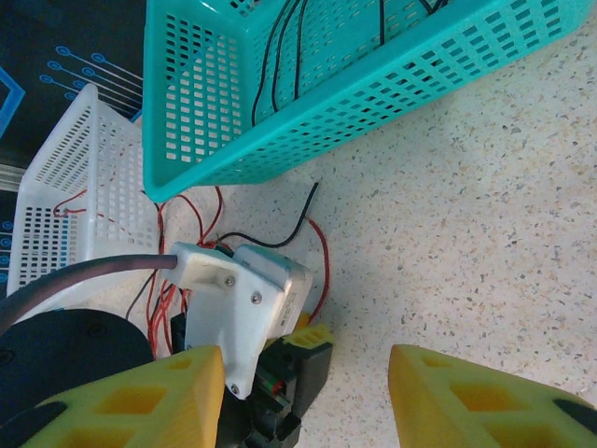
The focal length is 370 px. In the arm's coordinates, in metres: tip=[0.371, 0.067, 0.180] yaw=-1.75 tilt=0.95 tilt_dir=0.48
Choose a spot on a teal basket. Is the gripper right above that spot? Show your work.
Teal basket: at (206, 44)
Spot straight below the gripper: (489, 335)
Error right in the image ≈ -0.228 m
Error up in the image ≈ 0.295 m
Image right, in the arm's axes = (cos(yaw), sin(yaw)) = (cos(-1.75), sin(-1.75)) = (-0.178, -0.984)
Image up, in the arm's axes = (-sin(yaw), cos(yaw)) = (0.984, -0.178)
Move = error right × image right + error up × image up = -0.228 × (-0.178, -0.984) + 0.295 × (0.984, -0.178) = (0.331, 0.172) m
New position = tip + move = (0.371, 0.067) + (0.331, 0.172) = (0.702, 0.239) m
Length of the move = √(0.331² + 0.172²) = 0.373 m
Lined up (within 0.02 m)? 0.373 ≥ 0.02, so no
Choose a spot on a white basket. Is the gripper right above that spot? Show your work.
White basket: at (91, 153)
Spot straight below the gripper: (489, 335)
Error right in the image ≈ -0.369 m
Error up in the image ≈ 0.194 m
Image right, in the arm's axes = (cos(yaw), sin(yaw)) = (cos(-1.75), sin(-1.75)) = (-0.178, -0.984)
Image up, in the arm's axes = (-sin(yaw), cos(yaw)) = (0.984, -0.178)
Move = error right × image right + error up × image up = -0.369 × (-0.178, -0.984) + 0.194 × (0.984, -0.178) = (0.257, 0.329) m
New position = tip + move = (0.371, 0.067) + (0.257, 0.329) = (0.628, 0.396) m
Length of the move = √(0.257² + 0.329²) = 0.417 m
Lined up (within 0.02 m)? 0.417 ≥ 0.02, so no
